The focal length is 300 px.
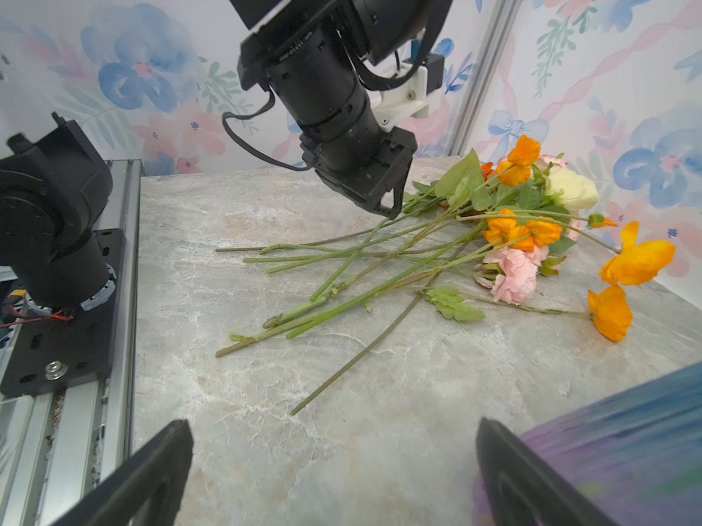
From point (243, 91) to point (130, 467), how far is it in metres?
0.58

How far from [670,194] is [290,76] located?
611 millimetres

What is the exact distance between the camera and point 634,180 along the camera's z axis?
532 mm

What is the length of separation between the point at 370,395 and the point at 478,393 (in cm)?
10.6

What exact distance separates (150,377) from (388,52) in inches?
11.78

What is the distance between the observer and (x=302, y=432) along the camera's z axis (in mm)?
241

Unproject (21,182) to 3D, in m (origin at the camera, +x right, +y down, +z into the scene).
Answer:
(-0.220, -0.051, 0.190)

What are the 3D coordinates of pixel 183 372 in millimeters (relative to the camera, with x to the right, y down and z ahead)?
(-148, 90, 259)

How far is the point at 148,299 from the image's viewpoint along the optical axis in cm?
30.8

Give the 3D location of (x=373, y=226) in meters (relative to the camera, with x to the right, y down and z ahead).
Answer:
(0.033, -0.053, 0.479)

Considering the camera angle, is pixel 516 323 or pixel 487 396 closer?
pixel 487 396

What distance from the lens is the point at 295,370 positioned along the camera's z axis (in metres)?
0.28

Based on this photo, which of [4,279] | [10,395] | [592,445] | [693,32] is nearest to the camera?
[592,445]

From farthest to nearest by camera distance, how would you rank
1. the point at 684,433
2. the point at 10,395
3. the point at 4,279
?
the point at 4,279 > the point at 10,395 > the point at 684,433

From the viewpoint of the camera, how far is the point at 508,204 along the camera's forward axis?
0.47 metres

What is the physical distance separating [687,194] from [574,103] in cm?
22.8

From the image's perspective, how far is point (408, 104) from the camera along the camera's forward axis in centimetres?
28.6

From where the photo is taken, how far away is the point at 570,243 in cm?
48.3

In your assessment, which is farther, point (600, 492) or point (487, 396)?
point (487, 396)

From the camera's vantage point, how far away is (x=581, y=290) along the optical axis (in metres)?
0.45

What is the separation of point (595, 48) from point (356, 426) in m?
0.70

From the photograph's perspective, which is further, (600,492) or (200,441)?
(200,441)

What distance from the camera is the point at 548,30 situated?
1.990ft
